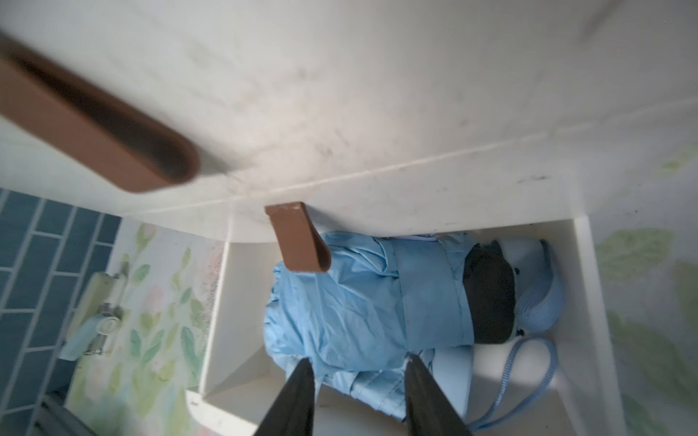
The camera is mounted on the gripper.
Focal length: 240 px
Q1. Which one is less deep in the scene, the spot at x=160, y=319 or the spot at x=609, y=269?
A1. The spot at x=609, y=269

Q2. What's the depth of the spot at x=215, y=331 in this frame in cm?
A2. 19.6 cm

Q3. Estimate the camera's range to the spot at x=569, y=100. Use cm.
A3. 4.7 cm

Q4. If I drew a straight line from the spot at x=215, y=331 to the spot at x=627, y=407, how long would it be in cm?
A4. 27.8 cm

